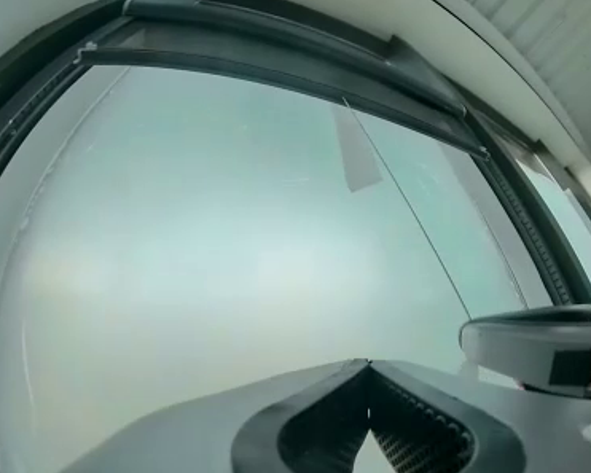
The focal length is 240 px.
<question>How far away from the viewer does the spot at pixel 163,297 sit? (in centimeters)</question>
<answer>20.1 centimeters, roughly.</answer>
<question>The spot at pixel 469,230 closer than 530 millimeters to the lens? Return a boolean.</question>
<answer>true</answer>
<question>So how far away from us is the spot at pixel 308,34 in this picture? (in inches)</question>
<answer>That's 15.8 inches.</answer>
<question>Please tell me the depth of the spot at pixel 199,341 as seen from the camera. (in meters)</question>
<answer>0.189 meters or so.</answer>
